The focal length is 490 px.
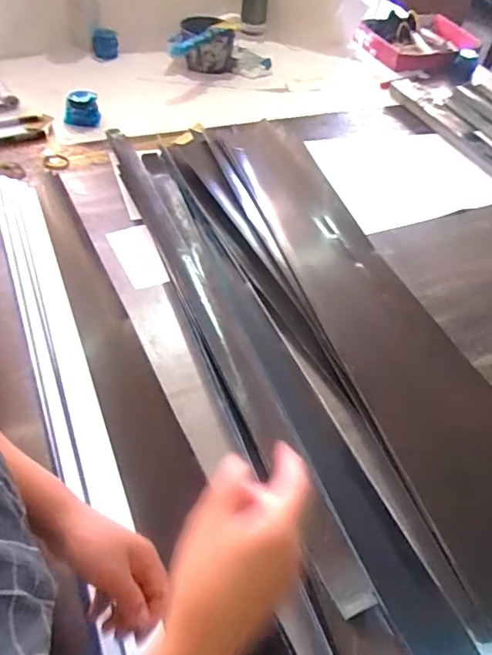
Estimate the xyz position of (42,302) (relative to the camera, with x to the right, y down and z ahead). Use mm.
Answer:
(-296, -36, 718)

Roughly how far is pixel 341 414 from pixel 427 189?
0.919 meters

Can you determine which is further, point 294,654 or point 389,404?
point 389,404

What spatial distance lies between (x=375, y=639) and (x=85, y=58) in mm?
1275

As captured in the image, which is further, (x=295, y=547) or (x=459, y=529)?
(x=459, y=529)

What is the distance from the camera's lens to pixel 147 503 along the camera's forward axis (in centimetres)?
57.3

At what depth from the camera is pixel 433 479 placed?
0.698m

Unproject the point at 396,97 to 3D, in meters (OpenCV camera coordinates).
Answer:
(0.402, -0.613, 1.318)

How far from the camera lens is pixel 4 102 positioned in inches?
41.16

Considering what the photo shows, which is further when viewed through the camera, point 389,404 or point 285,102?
point 285,102

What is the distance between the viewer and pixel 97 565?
41.8 cm

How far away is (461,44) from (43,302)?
1683 millimetres

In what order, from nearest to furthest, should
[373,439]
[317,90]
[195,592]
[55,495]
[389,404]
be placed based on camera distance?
[195,592] < [55,495] < [373,439] < [389,404] < [317,90]

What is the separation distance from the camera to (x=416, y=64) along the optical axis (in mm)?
1611

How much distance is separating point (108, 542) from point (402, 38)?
181.1 centimetres

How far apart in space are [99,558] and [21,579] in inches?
4.56

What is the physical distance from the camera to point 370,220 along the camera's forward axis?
151.3 centimetres

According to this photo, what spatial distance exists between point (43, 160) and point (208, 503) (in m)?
0.863

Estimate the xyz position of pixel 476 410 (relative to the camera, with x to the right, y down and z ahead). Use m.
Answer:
(0.321, 0.116, 0.690)

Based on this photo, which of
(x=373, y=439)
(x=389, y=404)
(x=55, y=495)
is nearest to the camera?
(x=55, y=495)

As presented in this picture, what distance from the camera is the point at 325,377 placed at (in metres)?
0.692

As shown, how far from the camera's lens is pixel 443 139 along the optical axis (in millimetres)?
1263

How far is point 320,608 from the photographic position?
0.512 meters
